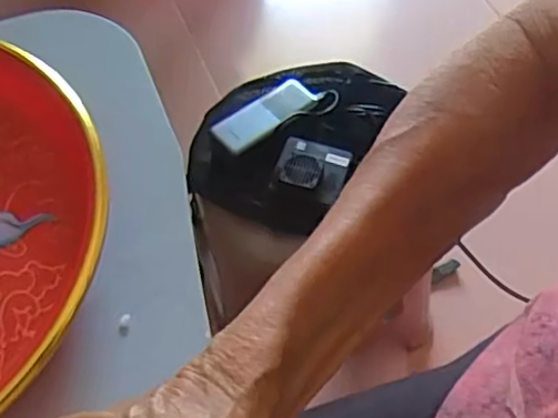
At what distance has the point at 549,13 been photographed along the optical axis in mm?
295

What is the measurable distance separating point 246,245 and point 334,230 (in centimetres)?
52.0

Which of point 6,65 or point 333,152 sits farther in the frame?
point 333,152

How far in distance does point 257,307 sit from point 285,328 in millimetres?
12

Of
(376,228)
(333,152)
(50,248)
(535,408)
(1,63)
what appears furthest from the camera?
(333,152)

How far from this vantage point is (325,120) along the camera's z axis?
2.666 ft

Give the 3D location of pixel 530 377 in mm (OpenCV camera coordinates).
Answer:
(147, 98, 401)

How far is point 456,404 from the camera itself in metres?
0.41

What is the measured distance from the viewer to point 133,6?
1.63 metres

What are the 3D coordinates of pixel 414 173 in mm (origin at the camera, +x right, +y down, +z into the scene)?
(54, -14, 274)

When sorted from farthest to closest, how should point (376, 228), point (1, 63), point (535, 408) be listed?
1. point (535, 408)
2. point (1, 63)
3. point (376, 228)

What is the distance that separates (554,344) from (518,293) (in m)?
0.36

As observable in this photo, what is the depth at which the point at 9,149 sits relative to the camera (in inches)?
12.73

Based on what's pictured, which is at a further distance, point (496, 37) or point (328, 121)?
point (328, 121)

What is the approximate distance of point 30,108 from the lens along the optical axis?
0.33 meters

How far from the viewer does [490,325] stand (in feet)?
2.51

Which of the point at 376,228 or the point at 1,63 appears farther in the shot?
the point at 1,63

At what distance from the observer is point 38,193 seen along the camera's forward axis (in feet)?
1.02

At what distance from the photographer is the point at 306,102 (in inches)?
32.02

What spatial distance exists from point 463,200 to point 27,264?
0.19 m

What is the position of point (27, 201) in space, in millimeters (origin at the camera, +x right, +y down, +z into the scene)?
(-112, -4, 310)

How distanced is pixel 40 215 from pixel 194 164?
1.689 feet

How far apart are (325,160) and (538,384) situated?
41.3 centimetres
